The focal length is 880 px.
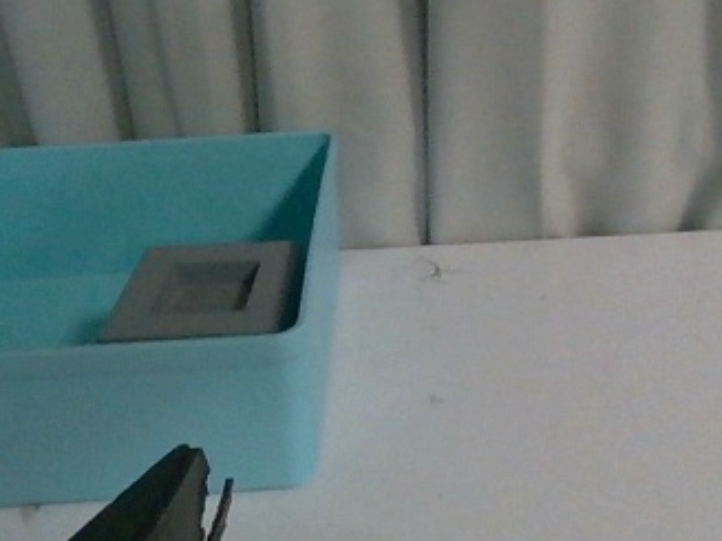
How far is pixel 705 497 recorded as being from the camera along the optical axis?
1.405 feet

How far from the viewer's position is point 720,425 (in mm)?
471

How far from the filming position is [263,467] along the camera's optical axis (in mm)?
450

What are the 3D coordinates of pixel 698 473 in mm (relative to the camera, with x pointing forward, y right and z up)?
(443, 176, -106)

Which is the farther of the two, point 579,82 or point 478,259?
point 478,259

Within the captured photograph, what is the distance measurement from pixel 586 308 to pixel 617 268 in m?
0.06

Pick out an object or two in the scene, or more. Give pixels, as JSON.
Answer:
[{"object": "box", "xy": [82, 380]}]

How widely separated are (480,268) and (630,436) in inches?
7.62

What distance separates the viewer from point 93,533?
3.37 inches

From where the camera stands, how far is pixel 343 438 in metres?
0.49

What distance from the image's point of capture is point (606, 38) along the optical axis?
0.57 m

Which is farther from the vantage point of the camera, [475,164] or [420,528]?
[475,164]

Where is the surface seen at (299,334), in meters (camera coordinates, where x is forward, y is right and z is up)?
(0.404, -0.027, -0.029)

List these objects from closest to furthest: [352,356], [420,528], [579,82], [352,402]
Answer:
[420,528] → [352,402] → [352,356] → [579,82]

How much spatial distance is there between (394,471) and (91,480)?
15.2 cm

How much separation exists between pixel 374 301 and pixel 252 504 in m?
0.19

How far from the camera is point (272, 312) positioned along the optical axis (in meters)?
0.46

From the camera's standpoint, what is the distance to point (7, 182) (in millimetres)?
629
